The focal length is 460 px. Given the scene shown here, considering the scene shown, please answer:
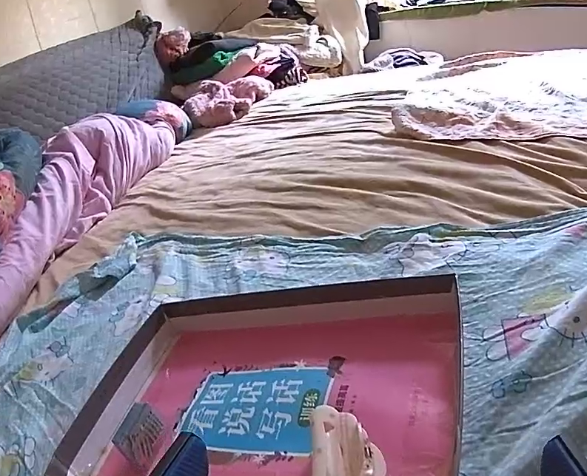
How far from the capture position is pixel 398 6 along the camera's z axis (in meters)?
2.629

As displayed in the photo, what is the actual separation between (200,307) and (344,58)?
2.280 m

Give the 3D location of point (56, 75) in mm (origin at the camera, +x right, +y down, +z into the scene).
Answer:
(-1022, -721, 1664)

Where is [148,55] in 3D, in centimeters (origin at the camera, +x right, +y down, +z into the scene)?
(-75.2, -93.6, 208.8)

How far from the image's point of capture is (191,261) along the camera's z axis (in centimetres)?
63.9

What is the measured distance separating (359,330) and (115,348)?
0.295m

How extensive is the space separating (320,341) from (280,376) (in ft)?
0.166

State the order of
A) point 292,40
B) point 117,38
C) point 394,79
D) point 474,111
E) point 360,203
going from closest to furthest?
point 360,203 < point 474,111 < point 394,79 < point 117,38 < point 292,40

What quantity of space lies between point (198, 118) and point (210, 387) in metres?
1.431

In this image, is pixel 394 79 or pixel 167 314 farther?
pixel 394 79

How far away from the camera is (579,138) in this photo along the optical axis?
24.43 inches

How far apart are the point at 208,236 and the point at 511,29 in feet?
8.187

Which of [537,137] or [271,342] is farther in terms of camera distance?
[537,137]

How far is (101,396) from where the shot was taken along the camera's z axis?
0.369 metres

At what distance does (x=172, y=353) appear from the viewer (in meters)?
0.444

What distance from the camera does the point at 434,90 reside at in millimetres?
1124

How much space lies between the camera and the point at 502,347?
1.013ft

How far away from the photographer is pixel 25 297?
75.8cm

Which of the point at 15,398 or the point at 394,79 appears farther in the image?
the point at 394,79

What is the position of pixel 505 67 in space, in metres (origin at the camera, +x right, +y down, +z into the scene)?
(0.640, -0.573, 1.267)

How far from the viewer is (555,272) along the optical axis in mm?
354

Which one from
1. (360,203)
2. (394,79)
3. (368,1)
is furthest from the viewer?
(368,1)

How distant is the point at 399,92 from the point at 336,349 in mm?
1053
